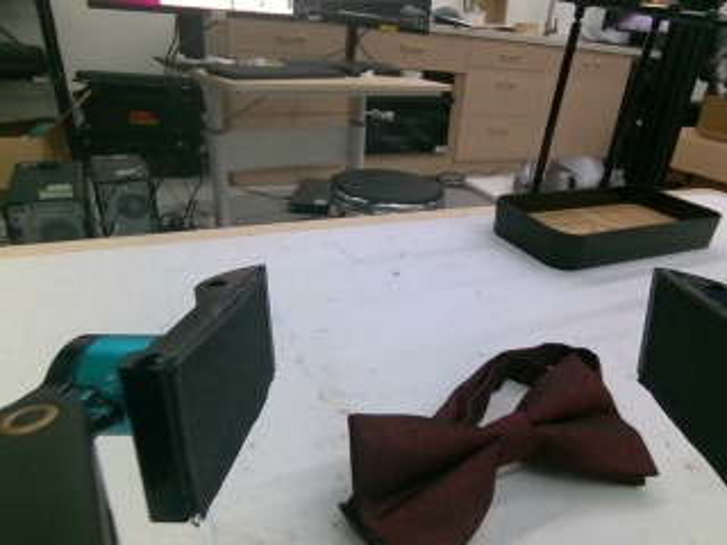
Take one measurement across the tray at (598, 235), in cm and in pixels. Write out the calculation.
True size ≈ 20.0 cm
Edges: (499, 235), (718, 219)
Apparent size = √((718 - 499)² + (235 - 219)²) = 220 px
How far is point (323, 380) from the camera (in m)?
0.236
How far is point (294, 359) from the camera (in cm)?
24.9
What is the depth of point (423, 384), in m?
0.241
